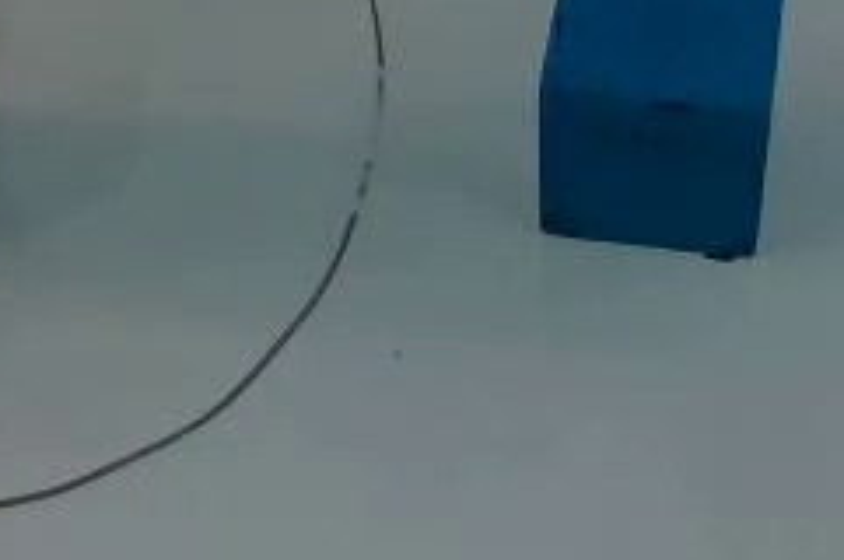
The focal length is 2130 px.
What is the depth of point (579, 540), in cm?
42.7
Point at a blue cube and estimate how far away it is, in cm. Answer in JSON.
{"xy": [670, 26], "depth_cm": 45.0}
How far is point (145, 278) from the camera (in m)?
0.479
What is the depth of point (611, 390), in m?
0.452
